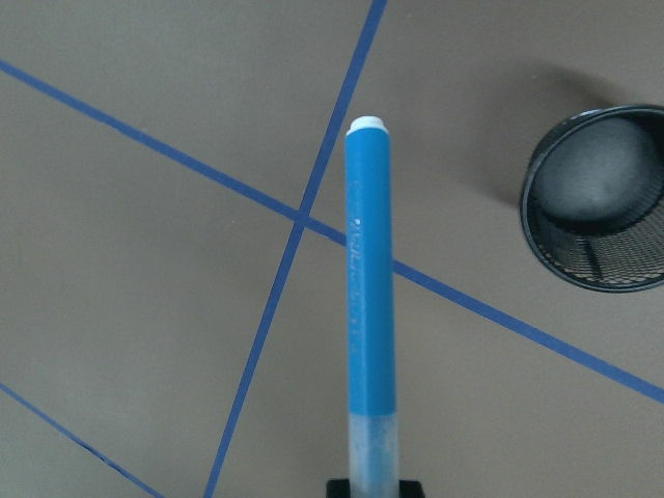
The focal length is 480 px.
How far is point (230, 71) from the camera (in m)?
0.39
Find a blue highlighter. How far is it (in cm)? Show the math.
Location: (372, 281)
Endpoints: (347, 307), (393, 306)
Apparent size = √((393 − 347)² + (307 − 306)²) = 46 px
True size ≈ 1.5 cm
Distance = focal length × true size ÷ apparent size = 480 × 1.5 ÷ 46 = 15.7 cm
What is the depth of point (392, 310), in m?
0.15
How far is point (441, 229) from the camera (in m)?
0.36
